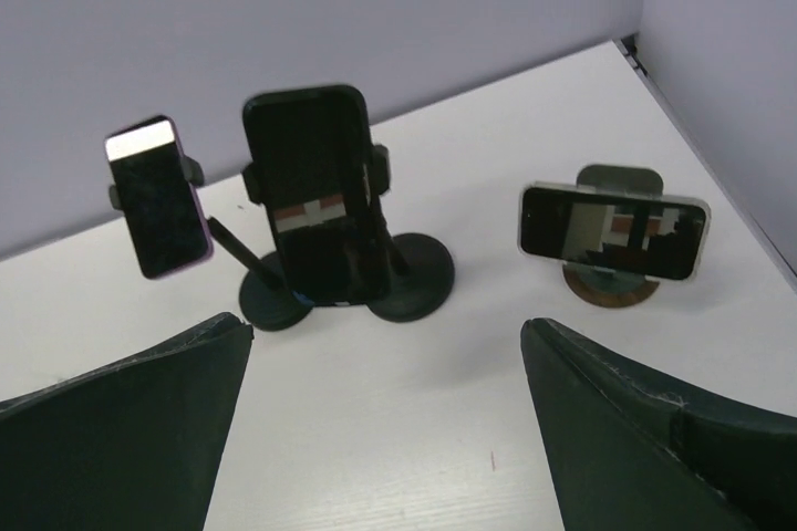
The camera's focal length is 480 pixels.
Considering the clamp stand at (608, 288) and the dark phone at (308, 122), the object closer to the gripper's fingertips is the dark phone.
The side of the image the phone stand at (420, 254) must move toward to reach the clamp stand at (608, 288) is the right.
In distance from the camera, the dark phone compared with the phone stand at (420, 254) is closer.
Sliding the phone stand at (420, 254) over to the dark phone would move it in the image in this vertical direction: up.
